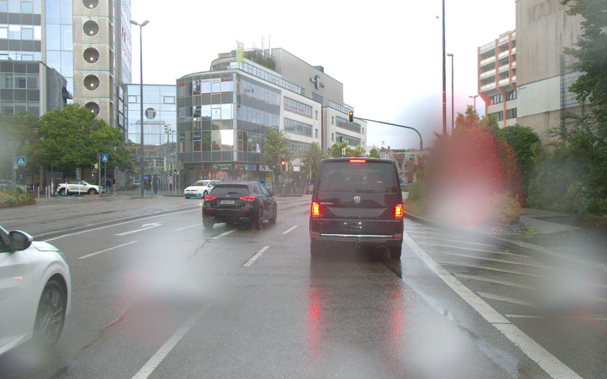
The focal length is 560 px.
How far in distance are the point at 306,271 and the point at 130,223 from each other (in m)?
10.1

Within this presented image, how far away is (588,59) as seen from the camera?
20.6 meters

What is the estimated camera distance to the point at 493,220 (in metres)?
15.8

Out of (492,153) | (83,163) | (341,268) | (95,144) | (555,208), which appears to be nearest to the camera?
(341,268)

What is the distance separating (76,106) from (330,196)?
67057 millimetres

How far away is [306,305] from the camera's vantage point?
10.5 meters

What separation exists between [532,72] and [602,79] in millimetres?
10907

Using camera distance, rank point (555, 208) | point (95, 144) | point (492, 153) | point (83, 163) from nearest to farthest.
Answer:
point (492, 153)
point (555, 208)
point (83, 163)
point (95, 144)

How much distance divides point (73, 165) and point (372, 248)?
6702cm

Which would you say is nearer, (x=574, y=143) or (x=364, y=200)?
(x=364, y=200)

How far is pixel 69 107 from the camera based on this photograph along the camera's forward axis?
2791 inches

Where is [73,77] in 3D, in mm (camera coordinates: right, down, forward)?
(-30975, -14338, 75371)

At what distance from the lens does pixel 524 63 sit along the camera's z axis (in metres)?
31.1

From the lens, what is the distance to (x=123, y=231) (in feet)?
52.8

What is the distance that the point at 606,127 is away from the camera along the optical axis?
20.3m

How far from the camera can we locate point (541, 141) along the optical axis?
29839 millimetres

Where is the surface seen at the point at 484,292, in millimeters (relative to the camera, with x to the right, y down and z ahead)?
(2545, 1381, 7920)

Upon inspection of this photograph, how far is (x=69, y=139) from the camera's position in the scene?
6698cm

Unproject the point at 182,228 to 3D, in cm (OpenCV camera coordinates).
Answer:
(-374, 115, 1742)

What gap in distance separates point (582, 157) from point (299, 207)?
51.2 feet

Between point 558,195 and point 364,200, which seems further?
point 558,195

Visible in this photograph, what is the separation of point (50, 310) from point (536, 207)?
24.3 m
